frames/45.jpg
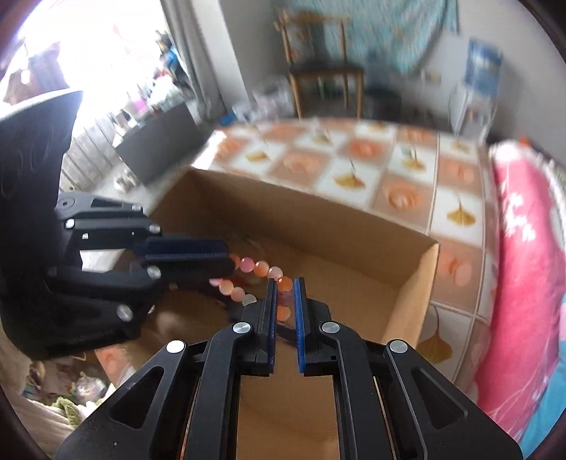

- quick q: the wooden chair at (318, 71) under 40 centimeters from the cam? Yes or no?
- No
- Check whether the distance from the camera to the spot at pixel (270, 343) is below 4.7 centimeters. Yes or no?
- No
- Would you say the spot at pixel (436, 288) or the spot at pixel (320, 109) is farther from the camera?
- The spot at pixel (320, 109)
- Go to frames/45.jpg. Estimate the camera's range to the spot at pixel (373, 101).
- 98.6 centimeters
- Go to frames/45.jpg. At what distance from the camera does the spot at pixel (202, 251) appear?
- 13.6 centimeters
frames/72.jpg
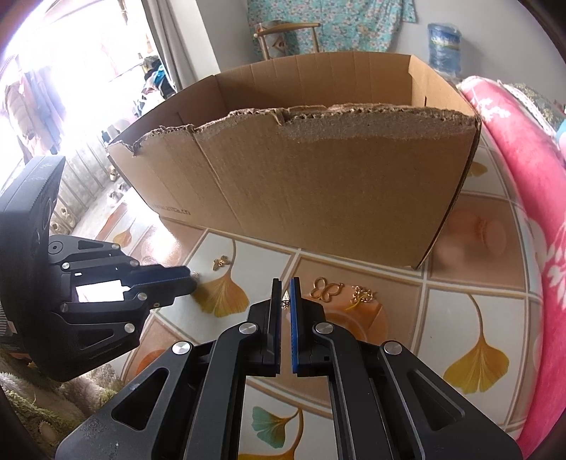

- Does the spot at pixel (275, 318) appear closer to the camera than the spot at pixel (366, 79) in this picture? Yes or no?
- Yes
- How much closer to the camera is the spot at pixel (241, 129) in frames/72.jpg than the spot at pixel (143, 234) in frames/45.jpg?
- 3.6 centimeters
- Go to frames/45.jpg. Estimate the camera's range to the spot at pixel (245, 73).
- 116.9 centimeters
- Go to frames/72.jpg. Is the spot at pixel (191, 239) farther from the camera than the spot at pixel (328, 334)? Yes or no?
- Yes
